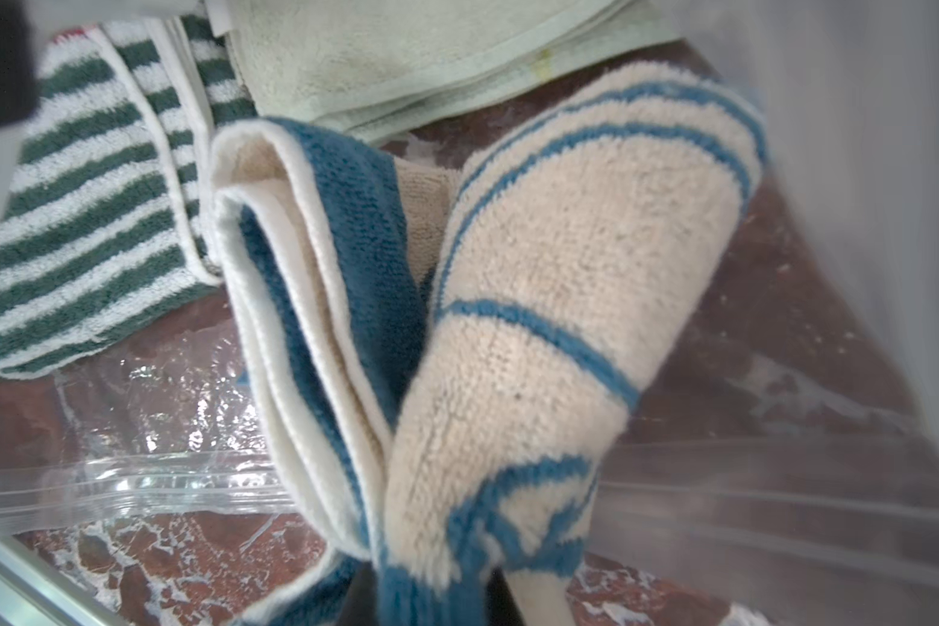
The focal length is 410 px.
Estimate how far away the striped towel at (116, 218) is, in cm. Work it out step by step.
True size ≈ 16.6 cm
Edge pixels: (75, 361), (175, 18)
Size in pixels = sqrt((175 - 75)^2 + (361 - 18)^2) = 357 px
Depth = focal length * true size / size in pixels = 410 * 16.6 / 357 = 19.1 cm
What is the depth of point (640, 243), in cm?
6.6
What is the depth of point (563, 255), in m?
0.07
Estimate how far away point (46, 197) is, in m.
0.18
